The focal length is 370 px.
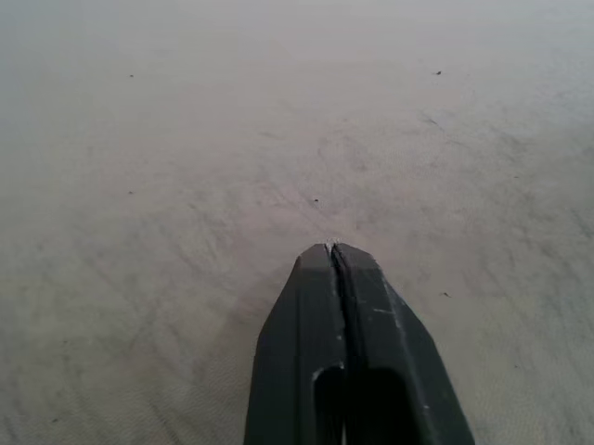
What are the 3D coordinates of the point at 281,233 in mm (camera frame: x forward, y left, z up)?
(119, 4, -3)

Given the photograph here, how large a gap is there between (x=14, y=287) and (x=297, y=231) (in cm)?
8.5

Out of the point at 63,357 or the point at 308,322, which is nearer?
the point at 308,322

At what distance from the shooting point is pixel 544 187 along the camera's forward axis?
0.448ft

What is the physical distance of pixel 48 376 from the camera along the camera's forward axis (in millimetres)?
87

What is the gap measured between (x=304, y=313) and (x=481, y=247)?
0.07 metres

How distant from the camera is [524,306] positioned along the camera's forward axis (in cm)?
10.2

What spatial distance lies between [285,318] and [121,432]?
0.152 ft

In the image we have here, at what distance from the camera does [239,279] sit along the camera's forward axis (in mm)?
106

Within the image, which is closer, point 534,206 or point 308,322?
point 308,322

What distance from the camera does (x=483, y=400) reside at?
0.273 feet

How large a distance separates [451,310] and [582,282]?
4.5 centimetres

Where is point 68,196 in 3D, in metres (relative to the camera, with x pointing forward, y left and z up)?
(0.130, 0.081, 0.010)

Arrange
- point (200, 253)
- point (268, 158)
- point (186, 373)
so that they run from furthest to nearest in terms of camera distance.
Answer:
1. point (268, 158)
2. point (200, 253)
3. point (186, 373)

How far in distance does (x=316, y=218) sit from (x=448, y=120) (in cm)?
9.0

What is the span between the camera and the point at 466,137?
156mm

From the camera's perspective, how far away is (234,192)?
0.13 m

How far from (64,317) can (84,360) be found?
1.6cm

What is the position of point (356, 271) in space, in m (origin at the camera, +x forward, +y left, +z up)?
(0.077, -0.013, -0.010)

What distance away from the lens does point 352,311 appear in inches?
2.67

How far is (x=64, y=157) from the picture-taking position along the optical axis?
14.5 centimetres

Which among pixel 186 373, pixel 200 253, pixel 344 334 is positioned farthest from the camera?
pixel 200 253

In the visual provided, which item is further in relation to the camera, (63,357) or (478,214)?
(478,214)
